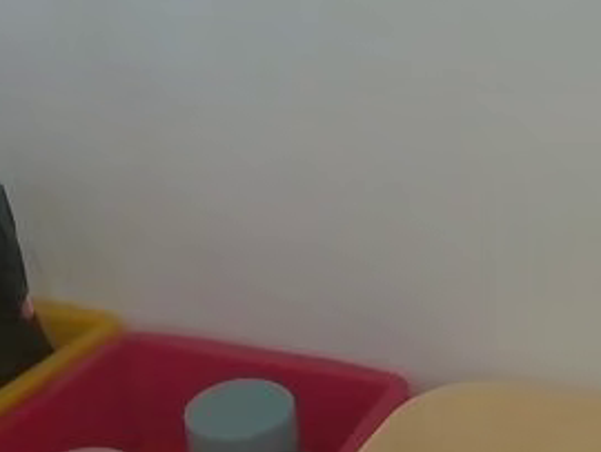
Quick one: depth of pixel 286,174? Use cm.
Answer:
Pixel 286,174 sits about 45.9 centimetres away.
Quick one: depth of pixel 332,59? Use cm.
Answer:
Pixel 332,59 sits about 42.1 centimetres away.
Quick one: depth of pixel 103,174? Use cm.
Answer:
Pixel 103,174 sits about 51.4 centimetres away.
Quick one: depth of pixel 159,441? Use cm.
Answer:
Pixel 159,441 sits about 51.6 centimetres away.
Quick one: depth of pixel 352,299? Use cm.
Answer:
Pixel 352,299 sits about 46.2 centimetres away.
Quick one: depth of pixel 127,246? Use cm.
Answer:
Pixel 127,246 sits about 52.2 centimetres away.
